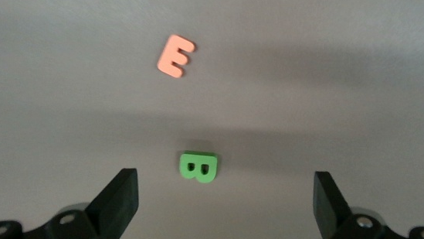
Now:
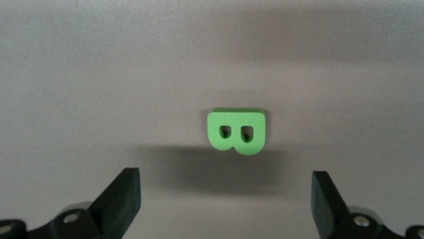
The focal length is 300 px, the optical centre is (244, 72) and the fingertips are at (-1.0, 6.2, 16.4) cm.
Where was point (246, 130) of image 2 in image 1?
[204, 167]
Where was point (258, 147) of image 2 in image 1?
[211, 178]
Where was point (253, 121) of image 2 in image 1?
[209, 161]
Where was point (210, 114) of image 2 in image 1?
[182, 154]
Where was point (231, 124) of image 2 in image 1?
[195, 162]
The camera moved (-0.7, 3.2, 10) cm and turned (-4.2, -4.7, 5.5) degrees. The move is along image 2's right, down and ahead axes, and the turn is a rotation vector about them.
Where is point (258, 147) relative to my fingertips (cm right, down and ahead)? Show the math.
Same point in image 1: (211, 178)
Lens distortion: small
Without the rotation = (211, 178) rotated by (4.2, 4.7, -5.5) degrees = (245, 155)
Shift in x = 245 - 258 = -13 px
Pixels from centre = 245 - 244 = 1 px
Depth = (focal length * move right - pixels from centre * move ahead) / shift = (300 * (-0.7) - 1 * 10) / (-13) = (-210 - 10) / (-13) = -220 / (-13) = 16.9 cm
Right of the camera = (x - centre x) * depth / focal length = (258 - 244) * 16.9 / 300 = 0.8 cm
Down from the camera = (y - centre y) * depth / focal length = (147 - 72) * 16.9 / 300 = 4.2 cm
From the fingertips = (right, down, depth) - fingertips = (0.8, 4.2, 16.9) - (-1.0, 6.2, 16.4) = (1.8, -2.0, 0.5) cm
Would closing now pinch that exact spot? no
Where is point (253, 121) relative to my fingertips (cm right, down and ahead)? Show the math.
Same point in image 1: (209, 161)
Lens distortion: small, but there's too little parallax to triangulate reliably
Depth ~ 16.1 cm
Right of the camera = (x - centre x) * depth / focal length = (253 - 244) * 16.1 / 300 = 0.5 cm
Down from the camera = (y - centre y) * depth / focal length = (121 - 72) * 16.1 / 300 = 2.6 cm
From the fingertips = (right, down, depth) - fingertips = (0.5, 2.6, 16.1) - (-1.0, 6.2, 16.4) = (1.5, -3.6, -0.3) cm
Would closing now pinch that exact spot? no
